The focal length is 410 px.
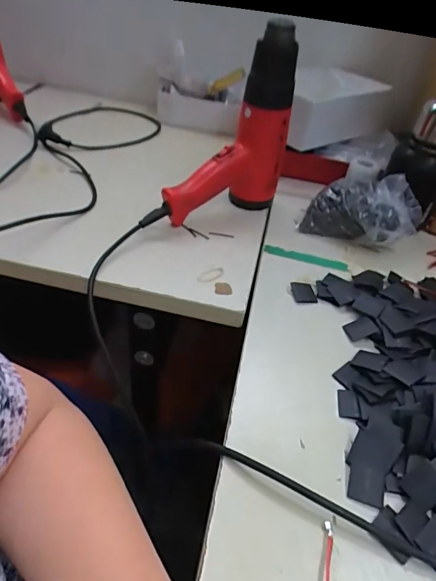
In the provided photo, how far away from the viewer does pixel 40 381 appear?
11.85 inches

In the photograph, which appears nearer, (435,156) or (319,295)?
(319,295)

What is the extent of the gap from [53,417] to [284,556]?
0.613 ft

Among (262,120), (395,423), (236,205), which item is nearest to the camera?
(395,423)

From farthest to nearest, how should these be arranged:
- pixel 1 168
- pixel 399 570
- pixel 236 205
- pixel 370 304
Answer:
pixel 1 168 > pixel 236 205 > pixel 370 304 > pixel 399 570

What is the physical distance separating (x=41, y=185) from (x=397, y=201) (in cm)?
54.2

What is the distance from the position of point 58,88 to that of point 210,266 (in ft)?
2.160

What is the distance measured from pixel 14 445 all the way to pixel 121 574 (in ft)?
0.328

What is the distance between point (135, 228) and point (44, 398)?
0.289m

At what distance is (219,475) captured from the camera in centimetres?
32.0

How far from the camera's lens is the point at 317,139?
26.38 inches

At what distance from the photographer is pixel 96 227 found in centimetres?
57.9

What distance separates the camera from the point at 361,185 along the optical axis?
56.9 cm

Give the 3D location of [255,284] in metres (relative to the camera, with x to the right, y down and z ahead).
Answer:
(0.046, -0.007, 0.498)

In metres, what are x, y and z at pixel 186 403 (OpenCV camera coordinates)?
(-0.049, 0.177, 0.640)

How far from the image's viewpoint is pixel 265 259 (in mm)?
546

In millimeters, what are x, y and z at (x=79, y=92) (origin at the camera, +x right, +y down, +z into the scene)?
(-305, -434, 895)

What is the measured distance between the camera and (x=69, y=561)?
0.233m

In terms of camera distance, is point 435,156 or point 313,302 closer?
point 313,302

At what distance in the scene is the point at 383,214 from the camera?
0.552 meters

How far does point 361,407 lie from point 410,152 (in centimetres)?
39.1

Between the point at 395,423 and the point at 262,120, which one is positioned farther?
the point at 262,120

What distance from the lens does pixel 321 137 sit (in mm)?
675
